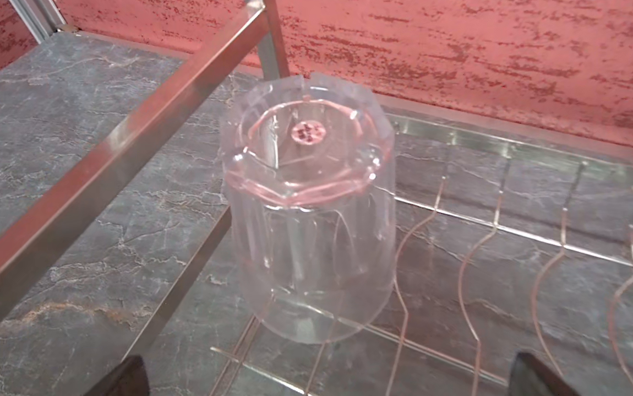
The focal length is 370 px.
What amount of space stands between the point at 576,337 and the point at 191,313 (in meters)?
0.239

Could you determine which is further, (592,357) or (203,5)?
(203,5)

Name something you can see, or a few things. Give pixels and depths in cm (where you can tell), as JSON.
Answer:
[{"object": "upturned clear cup", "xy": [307, 223]}, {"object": "dish rack", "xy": [120, 155], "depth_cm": 12.9}]

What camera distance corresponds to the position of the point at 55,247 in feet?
0.385

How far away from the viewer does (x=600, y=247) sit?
25.2 cm

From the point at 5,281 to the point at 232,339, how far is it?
0.154 meters

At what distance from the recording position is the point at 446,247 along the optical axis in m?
0.264

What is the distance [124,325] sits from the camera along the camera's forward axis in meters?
0.257

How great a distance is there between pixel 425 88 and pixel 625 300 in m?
0.224

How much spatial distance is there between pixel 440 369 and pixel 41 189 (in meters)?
0.352

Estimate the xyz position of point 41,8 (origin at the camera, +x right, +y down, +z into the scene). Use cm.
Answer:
(-39.1, -25.3, 51.5)

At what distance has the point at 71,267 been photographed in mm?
287

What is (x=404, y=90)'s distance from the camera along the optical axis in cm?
37.6

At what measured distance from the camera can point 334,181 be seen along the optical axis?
5.08 inches

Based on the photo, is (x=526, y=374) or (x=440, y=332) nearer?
(x=526, y=374)

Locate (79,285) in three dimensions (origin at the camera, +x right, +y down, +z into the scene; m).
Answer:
(-0.172, 0.058, 0.278)

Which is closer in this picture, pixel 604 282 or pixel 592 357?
pixel 592 357

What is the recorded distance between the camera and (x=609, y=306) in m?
0.230
